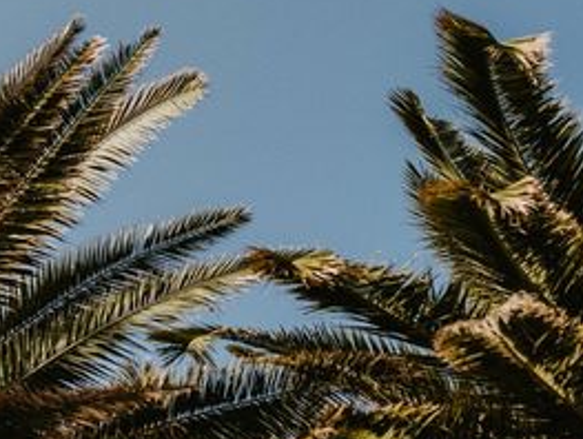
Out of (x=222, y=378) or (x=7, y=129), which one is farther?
(x=222, y=378)

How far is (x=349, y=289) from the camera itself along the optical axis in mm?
8162

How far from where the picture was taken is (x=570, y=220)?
8036 millimetres

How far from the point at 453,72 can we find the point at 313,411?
2.51 meters

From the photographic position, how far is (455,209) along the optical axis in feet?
24.2

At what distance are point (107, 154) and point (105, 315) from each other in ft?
3.62

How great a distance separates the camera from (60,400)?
660cm

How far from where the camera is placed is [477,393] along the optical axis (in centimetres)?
773

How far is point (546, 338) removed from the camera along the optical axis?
6.81 meters

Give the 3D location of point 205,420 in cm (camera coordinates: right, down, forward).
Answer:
(-56, 130, 862)

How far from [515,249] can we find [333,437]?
168 centimetres

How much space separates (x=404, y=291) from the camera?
8392 millimetres

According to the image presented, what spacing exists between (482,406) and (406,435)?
46 cm

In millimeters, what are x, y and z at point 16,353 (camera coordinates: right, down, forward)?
(-1821, 892, 8673)

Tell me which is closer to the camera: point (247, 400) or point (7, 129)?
point (7, 129)

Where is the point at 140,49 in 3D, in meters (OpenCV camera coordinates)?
(-1.08, -1.22, 9.40)

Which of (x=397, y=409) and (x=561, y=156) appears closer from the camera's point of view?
(x=397, y=409)

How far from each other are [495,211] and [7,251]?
2.81m

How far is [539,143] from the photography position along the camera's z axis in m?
9.02

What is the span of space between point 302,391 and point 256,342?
23.9 inches

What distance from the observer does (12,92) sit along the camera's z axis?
7.80 meters
